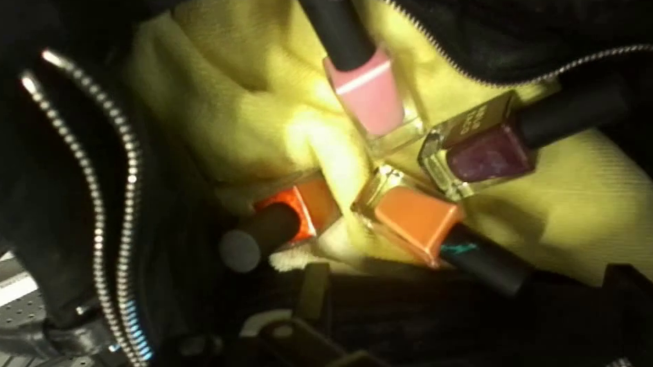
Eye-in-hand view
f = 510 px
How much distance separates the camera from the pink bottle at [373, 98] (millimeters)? roughly 200 mm
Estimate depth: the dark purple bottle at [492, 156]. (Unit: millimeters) roughly 194 mm
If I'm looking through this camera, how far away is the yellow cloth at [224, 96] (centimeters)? roughly 21.5 cm
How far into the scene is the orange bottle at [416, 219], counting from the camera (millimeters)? roughly 213 mm
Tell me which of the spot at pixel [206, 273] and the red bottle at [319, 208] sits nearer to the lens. the spot at pixel [206, 273]
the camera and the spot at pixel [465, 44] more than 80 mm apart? yep
